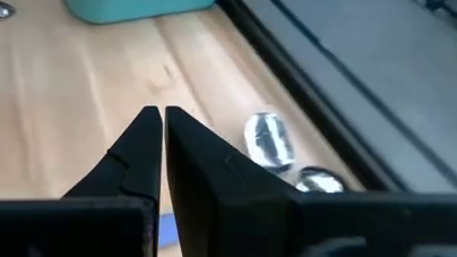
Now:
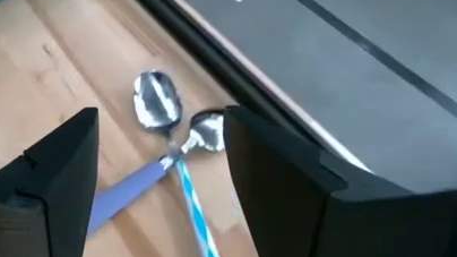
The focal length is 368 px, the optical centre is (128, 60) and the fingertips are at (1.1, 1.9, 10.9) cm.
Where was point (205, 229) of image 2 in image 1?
out of view
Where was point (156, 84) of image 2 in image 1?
[271, 125]
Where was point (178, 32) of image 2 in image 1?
[296, 88]
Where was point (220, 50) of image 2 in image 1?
[336, 111]
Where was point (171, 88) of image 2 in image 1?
[284, 134]
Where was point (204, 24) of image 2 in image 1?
[320, 83]
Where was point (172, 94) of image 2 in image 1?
[285, 139]
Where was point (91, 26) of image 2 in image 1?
[210, 61]
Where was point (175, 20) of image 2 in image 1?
[293, 76]
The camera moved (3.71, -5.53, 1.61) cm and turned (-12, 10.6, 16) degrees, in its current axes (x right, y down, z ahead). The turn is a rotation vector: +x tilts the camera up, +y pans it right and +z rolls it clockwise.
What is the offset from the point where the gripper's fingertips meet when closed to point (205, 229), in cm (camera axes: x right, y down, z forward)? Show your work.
Same point in image 1: out of view, so can't triangulate
Depth by eye ≈ 23.7 cm
Right of the camera = (x − centre x) × depth / focal length = (205 − 128) × 23.7 / 368 = 5.0 cm
Down from the camera = (y − centre y) × depth / focal length = (229 − 60) × 23.7 / 368 = 10.9 cm
From the fingertips = (right, down, depth) − fingertips = (5.0, 10.9, 23.7) − (1.1, 1.9, 10.9) = (3.9, 9.0, 12.8) cm
Would the fingertips close on that exact spot? no
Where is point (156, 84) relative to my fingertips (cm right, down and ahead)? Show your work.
Same point in image 1: (271, 125)
Lens distortion: small
Without the rotation = (271, 125) rotated by (12, -10.6, -16) degrees = (198, 16)
Shift in y = 16 − 84 = -68 px
Pixels from centre = 16 − 60 = -44 px
Depth = (focal length × move down − pixels from centre × move ahead) / shift = (368 × (-5.53) − (-44) × 1.61) / (-68) = (-2035.04 − (-70.84)) / (-68) = -1964.2 / (-68) = 28.9 cm
Right of the camera = (x − centre x) × depth / focal length = (156 − 128) × 28.9 / 368 = 2.2 cm
Down from the camera = (y − centre y) × depth / focal length = (84 − 60) × 28.9 / 368 = 1.9 cm
From the fingertips = (right, down, depth) − fingertips = (2.2, 1.9, 28.9) − (1.1, 1.9, 10.9) = (1.1, 0.0, 18.0) cm
Would the fingertips close on that exact spot? no
